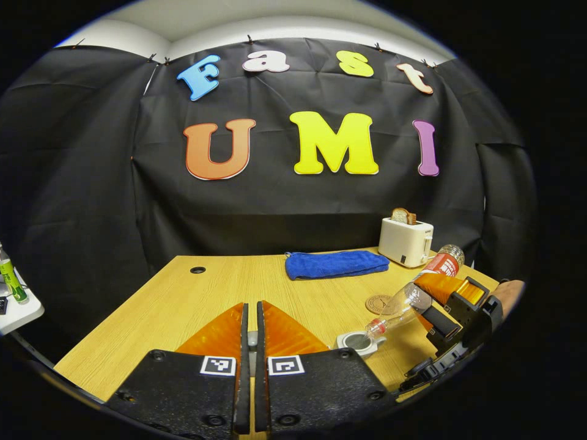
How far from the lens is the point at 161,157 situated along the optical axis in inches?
24.98

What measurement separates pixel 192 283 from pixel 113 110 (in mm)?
871

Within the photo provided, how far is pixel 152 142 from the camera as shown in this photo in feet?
2.026

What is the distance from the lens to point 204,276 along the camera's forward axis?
522 mm

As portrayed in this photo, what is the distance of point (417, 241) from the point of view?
56.9cm

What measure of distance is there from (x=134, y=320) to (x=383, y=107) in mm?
1200

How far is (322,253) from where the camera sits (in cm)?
73.0

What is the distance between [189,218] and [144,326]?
1.712 feet

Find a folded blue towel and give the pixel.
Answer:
(335,264)

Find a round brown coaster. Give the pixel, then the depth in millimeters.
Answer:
[380, 303], 412 millimeters

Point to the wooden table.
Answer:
(208, 294)

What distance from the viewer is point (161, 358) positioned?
44 mm

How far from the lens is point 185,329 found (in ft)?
0.914

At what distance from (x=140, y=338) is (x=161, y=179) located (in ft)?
2.197

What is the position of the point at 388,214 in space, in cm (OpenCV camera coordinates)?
(40.7, -2.9, 76.3)

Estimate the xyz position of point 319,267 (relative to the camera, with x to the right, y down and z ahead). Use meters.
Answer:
(0.084, 0.164, 0.587)

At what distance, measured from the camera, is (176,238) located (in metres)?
0.702

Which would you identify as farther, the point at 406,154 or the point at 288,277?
the point at 406,154

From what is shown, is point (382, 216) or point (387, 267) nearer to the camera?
point (387, 267)
